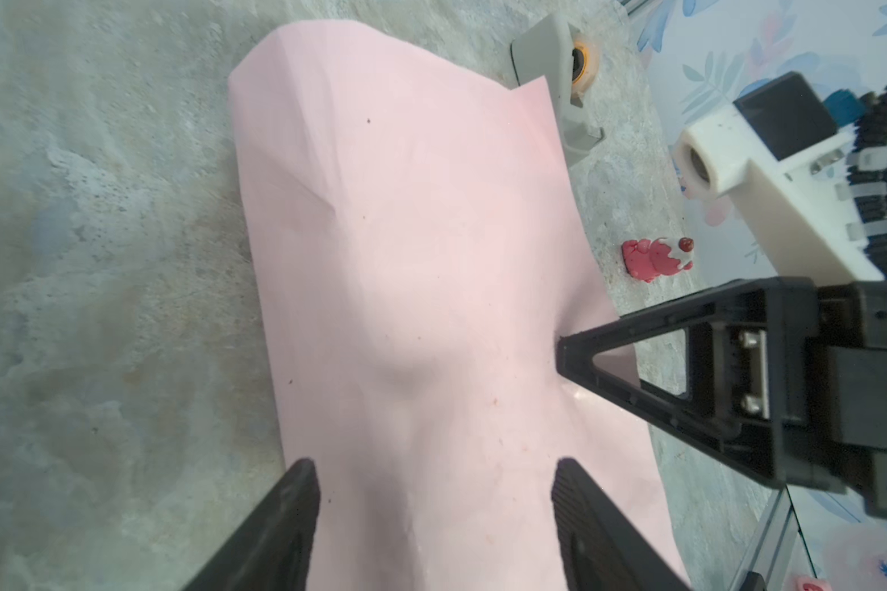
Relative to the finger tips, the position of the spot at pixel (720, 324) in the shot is higher.
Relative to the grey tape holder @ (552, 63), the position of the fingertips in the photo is lower.
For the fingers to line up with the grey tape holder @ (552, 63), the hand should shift 9.7 centimetres right.
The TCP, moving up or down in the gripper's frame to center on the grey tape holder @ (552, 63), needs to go 7.8 centimetres up.
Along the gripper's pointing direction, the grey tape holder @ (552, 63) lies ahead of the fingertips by 30.3 centimetres.
